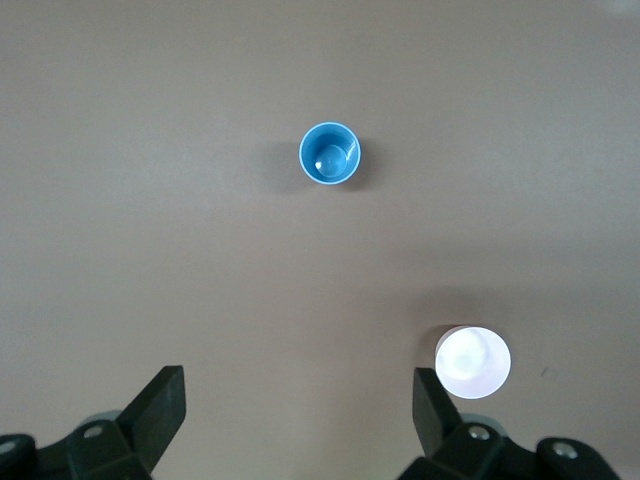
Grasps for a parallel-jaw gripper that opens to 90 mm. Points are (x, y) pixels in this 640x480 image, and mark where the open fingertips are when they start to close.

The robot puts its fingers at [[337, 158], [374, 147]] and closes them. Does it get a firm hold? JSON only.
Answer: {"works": true}

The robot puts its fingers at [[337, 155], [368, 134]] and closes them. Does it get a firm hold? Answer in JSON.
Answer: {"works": true}

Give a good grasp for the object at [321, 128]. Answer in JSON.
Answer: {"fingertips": [[298, 138], [361, 137]]}

